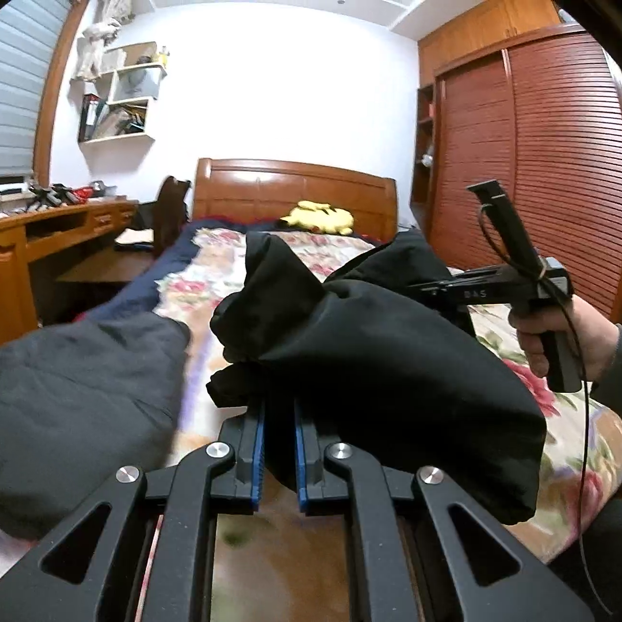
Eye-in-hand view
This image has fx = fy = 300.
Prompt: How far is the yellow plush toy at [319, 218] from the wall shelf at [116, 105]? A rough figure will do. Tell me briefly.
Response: 1.6 m or so.

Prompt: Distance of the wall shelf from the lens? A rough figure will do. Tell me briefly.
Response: Estimated at 1.3 m.

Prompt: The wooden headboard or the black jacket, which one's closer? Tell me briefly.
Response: Going with the black jacket.

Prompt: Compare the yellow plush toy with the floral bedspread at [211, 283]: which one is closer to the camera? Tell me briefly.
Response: Looks like the floral bedspread.

